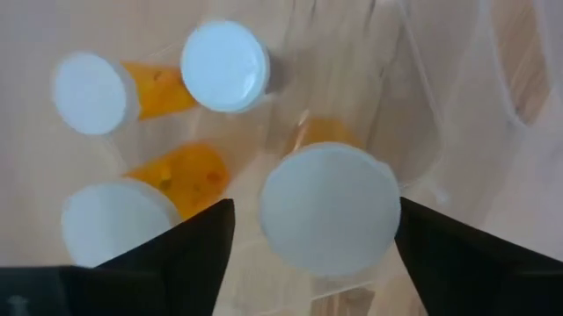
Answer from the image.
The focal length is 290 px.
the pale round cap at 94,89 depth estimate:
8.5 centimeters.
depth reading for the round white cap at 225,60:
7.9 centimeters.
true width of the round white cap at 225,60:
2.5 centimeters.
